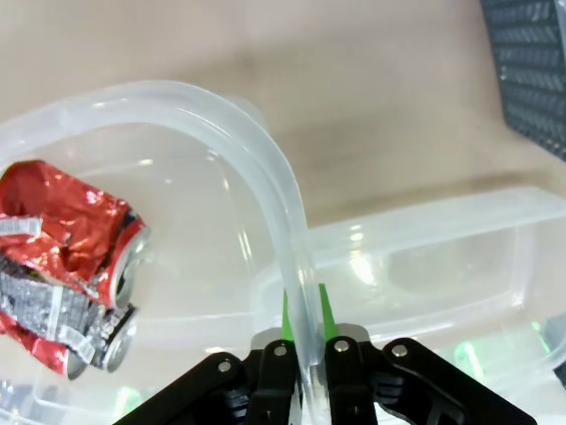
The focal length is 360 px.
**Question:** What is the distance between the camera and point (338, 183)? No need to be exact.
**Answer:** Maybe 34 centimetres.

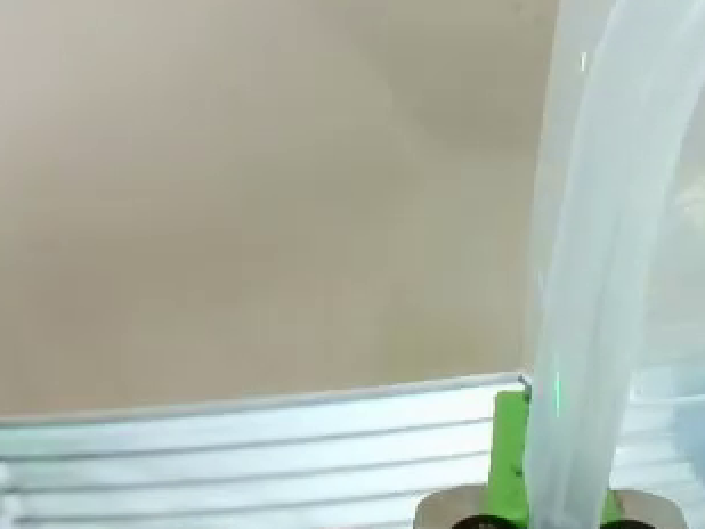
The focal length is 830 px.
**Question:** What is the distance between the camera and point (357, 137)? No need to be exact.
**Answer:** Maybe 29 centimetres.

